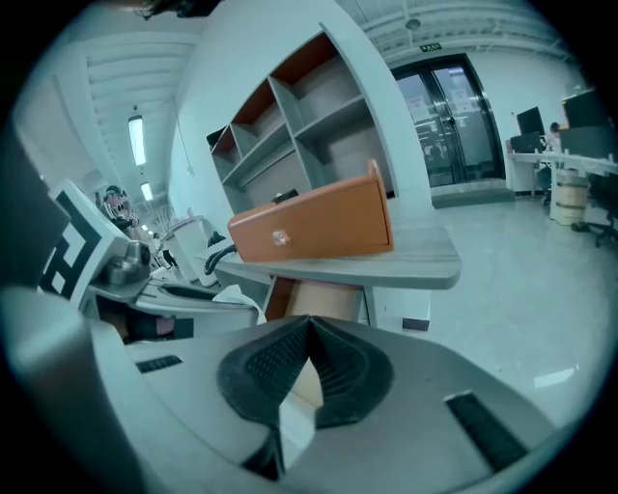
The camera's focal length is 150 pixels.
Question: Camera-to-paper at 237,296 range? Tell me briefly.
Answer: Looks like 13.1 cm.

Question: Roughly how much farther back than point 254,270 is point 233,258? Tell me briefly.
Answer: I'd say 8.5 cm.

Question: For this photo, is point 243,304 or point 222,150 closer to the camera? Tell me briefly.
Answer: Should be point 243,304.

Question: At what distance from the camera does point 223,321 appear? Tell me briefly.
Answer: Estimated at 9.9 cm.

